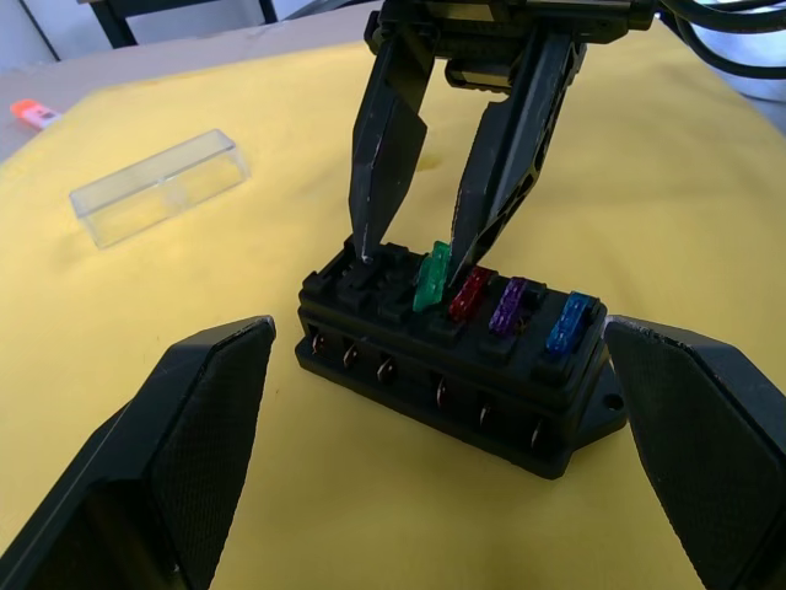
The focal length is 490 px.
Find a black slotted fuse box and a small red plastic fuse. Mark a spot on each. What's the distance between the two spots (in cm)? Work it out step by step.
Black slotted fuse box: at (528, 402), depth ≈ 12.2 cm
Small red plastic fuse: at (464, 301), depth ≈ 14.0 cm
Gap across the image ≈ 2.8 cm
Depth gap = 14.0 − 12.2 = 1.8 cm
Distance = √(gap across the image² + depth gap²) = √(2.8² + 1.8²) = 3.3 cm
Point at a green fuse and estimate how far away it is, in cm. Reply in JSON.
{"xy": [432, 273], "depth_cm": 14.7}
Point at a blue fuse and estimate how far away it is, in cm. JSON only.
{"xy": [563, 334], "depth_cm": 12.3}
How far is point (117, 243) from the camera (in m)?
0.262
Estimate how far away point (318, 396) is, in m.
0.164
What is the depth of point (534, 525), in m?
0.122
